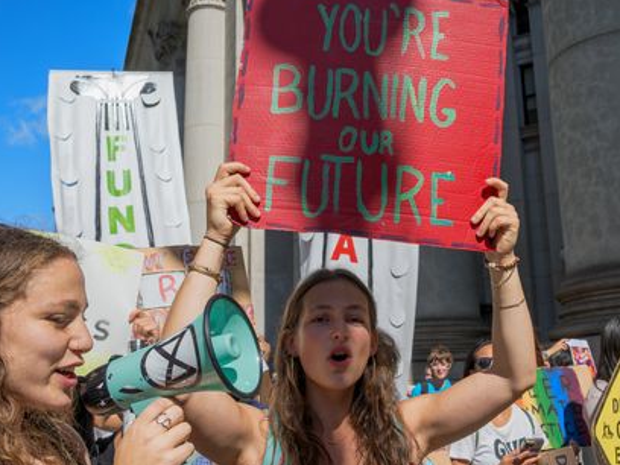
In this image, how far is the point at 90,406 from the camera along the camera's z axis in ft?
5.55

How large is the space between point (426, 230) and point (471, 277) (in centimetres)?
689

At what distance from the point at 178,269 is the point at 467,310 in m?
4.93

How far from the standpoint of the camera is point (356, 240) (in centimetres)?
604

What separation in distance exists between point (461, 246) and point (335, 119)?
28.8 inches

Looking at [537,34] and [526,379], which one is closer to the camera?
[526,379]

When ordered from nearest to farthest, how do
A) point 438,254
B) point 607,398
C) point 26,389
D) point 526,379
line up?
1. point 26,389
2. point 526,379
3. point 607,398
4. point 438,254

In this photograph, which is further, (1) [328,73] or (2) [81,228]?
(2) [81,228]

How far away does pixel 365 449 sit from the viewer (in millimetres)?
2362

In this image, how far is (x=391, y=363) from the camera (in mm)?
2664

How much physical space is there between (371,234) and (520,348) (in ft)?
2.47

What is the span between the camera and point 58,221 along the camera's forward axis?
629 centimetres

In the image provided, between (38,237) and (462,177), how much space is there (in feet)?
5.50

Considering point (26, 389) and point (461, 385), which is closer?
point (26, 389)

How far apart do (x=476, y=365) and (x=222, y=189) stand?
353cm

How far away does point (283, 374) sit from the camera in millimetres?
2484

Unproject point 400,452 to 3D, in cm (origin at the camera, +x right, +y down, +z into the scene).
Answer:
(30, 72, 236)

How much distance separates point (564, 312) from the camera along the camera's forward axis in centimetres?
626

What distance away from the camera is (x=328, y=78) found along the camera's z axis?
300cm

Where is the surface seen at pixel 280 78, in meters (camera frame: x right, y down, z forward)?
(-0.12, -0.63, 2.98)

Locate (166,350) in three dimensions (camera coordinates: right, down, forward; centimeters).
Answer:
(-31, 25, 156)

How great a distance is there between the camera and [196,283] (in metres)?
2.25

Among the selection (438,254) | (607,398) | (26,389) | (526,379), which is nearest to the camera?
(26,389)
